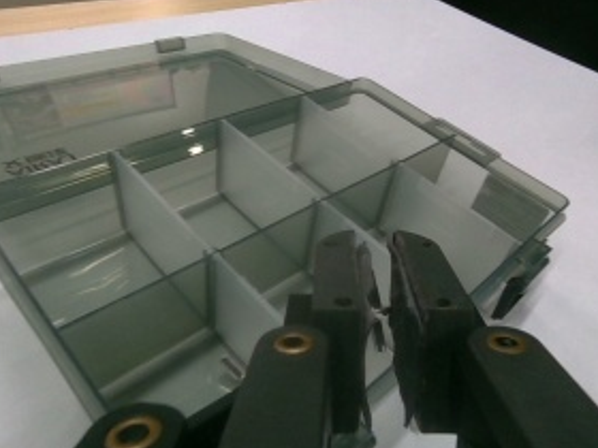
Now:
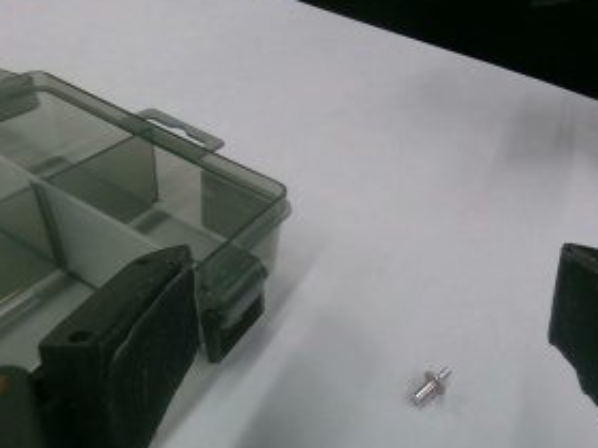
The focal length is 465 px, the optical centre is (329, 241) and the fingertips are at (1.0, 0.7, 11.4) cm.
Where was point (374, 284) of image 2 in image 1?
out of view
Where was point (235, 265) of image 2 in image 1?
[536, 251]
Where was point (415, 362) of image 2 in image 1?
out of view
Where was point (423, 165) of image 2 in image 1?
out of view
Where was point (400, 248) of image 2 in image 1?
out of view
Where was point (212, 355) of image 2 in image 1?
[497, 312]
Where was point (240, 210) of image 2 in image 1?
[513, 210]
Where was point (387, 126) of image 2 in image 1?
out of view
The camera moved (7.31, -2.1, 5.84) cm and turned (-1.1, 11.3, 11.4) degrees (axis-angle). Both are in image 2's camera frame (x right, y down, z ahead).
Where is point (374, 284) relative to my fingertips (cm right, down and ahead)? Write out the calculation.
In image 1: out of view, so can't triangulate
Estimated depth ~ 19.4 cm
Right of the camera = (x - centre x) * depth / focal length = (374 - 329) * 19.4 / 465 = 1.9 cm
Down from the camera = (y - centre y) * depth / focal length = (284 - 241) * 19.4 / 465 = 1.8 cm
From the fingertips = (right, down, depth) - fingertips = (1.9, 1.8, 19.4) - (1.0, 0.7, 11.4) = (0.9, 1.1, 8.0) cm
Between the fingers? no
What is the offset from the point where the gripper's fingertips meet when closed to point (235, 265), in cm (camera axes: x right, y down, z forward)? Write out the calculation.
In image 1: (536, 251)
Lens distortion: small
With the camera's turn undone = (536, 251) rotated by (1.1, -11.3, -11.4) degrees = (432, 212)
Parallax in x = 432 - 235 = 197 px
Pixels from centre = 432 - 329 = 103 px
Depth = (focal length * move right - pixels from centre * move ahead) / parallax = (465 * 7.31 - 103 * 5.84) / 197 = (3399.15 - 601.52) / 197 = 2797.63 / 197 = 14.2 cm
Right of the camera = (x - centre x) * depth / focal length = (235 - 329) * 14.2 / 465 = -2.9 cm
Down from the camera = (y - centre y) * depth / focal length = (265 - 241) * 14.2 / 465 = 0.7 cm
From the fingertips = (right, down, depth) - fingertips = (-2.9, 0.7, 14.2) - (1.0, 0.7, 11.4) = (-3.9, 0.0, 2.8) cm
Between the fingers? no
